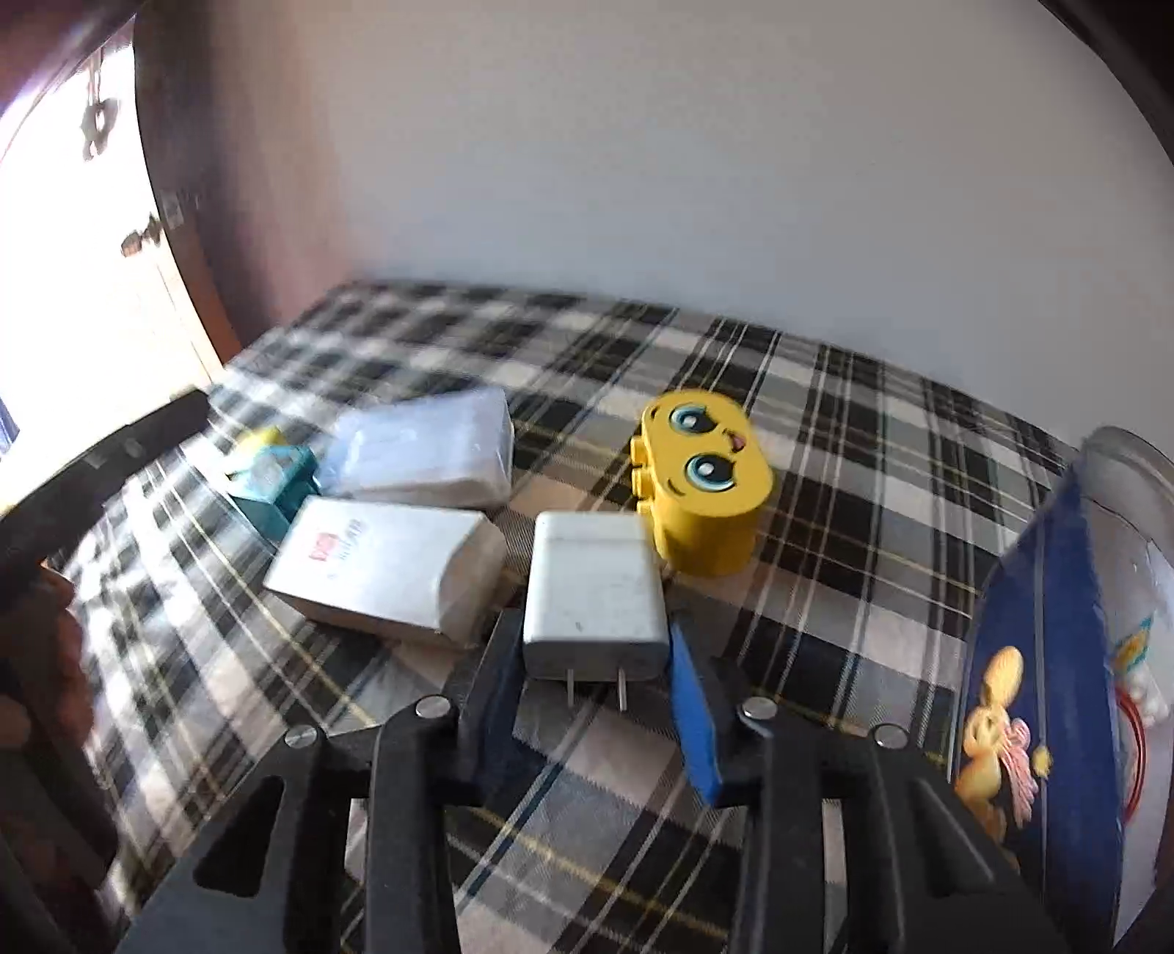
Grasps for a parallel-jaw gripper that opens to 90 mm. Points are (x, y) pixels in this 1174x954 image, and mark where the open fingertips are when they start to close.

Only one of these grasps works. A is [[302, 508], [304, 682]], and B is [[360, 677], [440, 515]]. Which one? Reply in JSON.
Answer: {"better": "B", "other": "slips"}

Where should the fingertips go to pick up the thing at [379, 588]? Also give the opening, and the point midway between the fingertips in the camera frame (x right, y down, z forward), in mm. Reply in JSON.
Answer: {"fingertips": [[331, 691], [427, 498]], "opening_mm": 84, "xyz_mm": [-74, 29, 145]}

